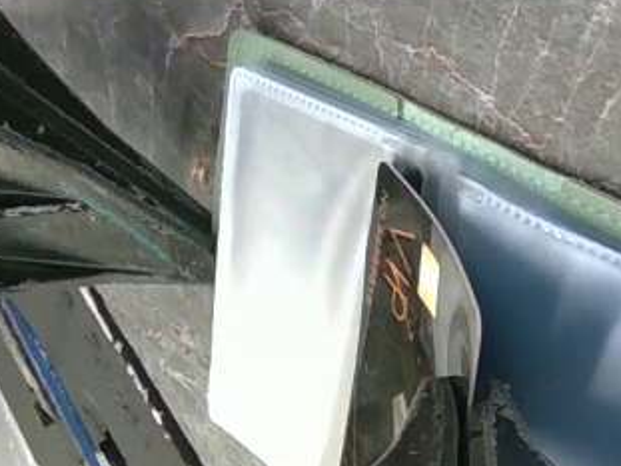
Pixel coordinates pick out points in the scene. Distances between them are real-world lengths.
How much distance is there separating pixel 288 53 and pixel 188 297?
0.300 feet

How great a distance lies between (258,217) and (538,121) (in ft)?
0.251

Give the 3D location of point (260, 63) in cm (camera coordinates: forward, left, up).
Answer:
(20.6, 1.0, 3.8)

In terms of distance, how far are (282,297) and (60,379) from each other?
0.652 feet

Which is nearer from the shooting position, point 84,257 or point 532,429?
point 532,429

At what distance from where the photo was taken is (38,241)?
229mm

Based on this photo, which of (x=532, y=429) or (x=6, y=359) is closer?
(x=532, y=429)

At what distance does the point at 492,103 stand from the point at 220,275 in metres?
0.088

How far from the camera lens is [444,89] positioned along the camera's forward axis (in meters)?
0.160

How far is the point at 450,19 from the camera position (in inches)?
6.15

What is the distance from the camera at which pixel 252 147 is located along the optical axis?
19.7cm

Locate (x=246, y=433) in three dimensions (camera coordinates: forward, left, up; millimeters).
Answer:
(220, 15, -50)

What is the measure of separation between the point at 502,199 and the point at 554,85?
0.068 feet

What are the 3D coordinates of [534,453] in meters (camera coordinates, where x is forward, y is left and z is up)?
(0.102, -0.027, -0.027)

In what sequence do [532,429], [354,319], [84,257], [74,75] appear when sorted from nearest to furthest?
[532,429] → [354,319] → [84,257] → [74,75]

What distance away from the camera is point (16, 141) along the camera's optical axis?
206 millimetres

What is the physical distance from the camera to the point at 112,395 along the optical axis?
324 mm

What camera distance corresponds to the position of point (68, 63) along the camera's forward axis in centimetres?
31.3

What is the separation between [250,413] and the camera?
217 mm

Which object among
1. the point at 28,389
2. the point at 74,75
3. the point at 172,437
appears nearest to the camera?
the point at 172,437

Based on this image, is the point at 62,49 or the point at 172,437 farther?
the point at 62,49

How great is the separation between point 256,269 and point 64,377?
7.42 inches

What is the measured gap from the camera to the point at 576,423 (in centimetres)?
13.7
